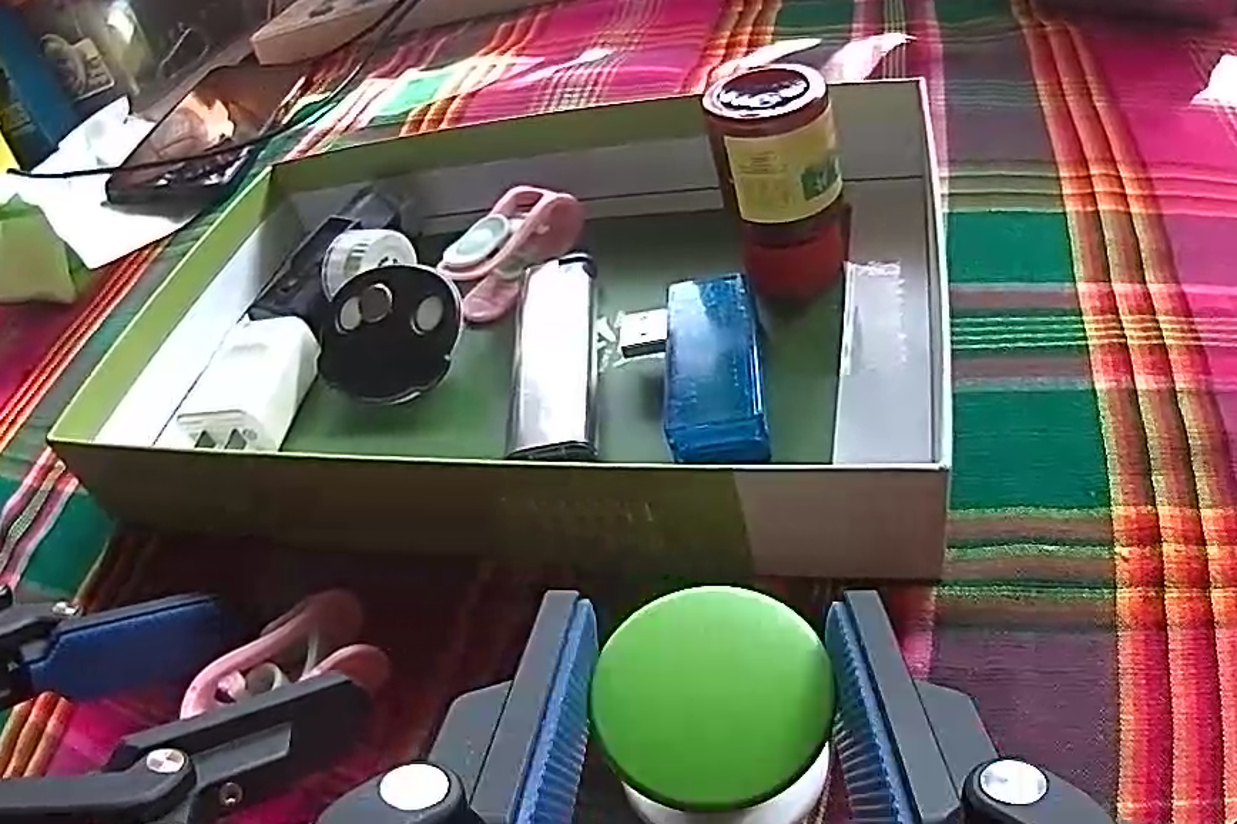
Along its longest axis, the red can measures 6.3 centimeters.
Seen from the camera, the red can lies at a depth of 21.0 centimeters.
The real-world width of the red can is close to 3.0 centimeters.
